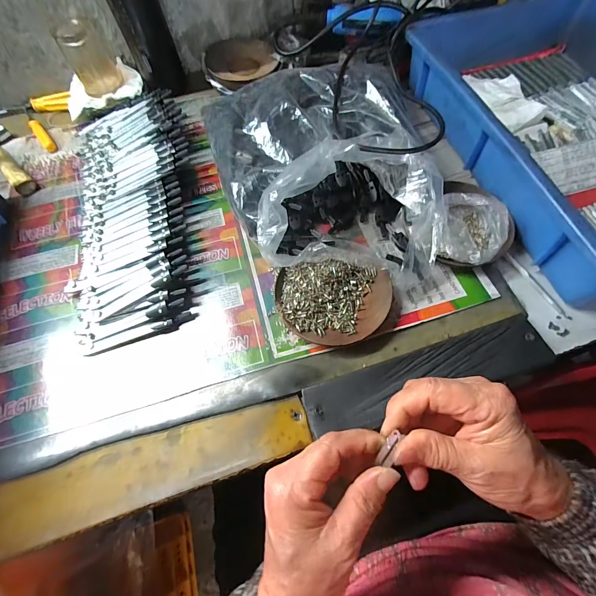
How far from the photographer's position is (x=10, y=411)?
1.001 ft

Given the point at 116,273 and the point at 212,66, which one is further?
the point at 212,66

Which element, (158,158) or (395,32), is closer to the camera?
(158,158)

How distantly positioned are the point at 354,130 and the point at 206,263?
23.5 centimetres

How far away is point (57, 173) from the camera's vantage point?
448 mm

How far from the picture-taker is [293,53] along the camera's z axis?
1.636ft

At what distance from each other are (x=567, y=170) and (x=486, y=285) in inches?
6.73

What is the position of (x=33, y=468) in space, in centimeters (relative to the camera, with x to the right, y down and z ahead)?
(-22.8, 14.6, 28.0)

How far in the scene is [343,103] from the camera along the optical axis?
1.302ft

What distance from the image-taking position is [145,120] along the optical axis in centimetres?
42.9

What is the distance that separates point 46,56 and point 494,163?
638 mm

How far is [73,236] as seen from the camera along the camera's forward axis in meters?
0.39

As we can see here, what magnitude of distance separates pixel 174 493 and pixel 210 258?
0.23 m

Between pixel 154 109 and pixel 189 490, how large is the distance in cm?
46.0

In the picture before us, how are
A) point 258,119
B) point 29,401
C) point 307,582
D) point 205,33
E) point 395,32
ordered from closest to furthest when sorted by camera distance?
point 307,582
point 29,401
point 258,119
point 395,32
point 205,33

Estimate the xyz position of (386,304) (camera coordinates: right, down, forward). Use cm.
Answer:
(8.7, 0.6, 31.3)

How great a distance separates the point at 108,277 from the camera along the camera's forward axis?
1.141 ft

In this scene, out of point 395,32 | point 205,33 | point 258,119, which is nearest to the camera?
point 258,119

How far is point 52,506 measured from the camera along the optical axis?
268mm

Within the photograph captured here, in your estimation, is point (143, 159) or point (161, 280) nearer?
point (161, 280)

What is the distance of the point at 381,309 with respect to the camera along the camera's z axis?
1.021ft

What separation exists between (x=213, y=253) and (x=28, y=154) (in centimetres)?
35.3

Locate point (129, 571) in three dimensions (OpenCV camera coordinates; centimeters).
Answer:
(-27.5, 44.7, 53.1)
